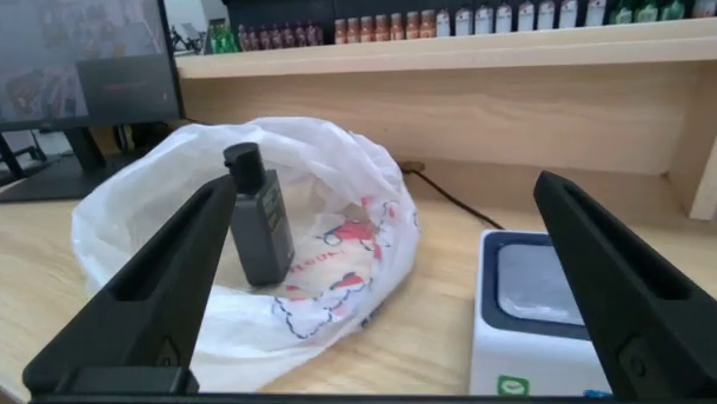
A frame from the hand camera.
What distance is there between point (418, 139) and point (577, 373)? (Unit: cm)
44.6 centimetres
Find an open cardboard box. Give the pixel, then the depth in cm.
I don't see an open cardboard box.
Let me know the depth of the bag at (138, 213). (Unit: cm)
37.5 centimetres
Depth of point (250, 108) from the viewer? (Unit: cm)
72.8 centimetres
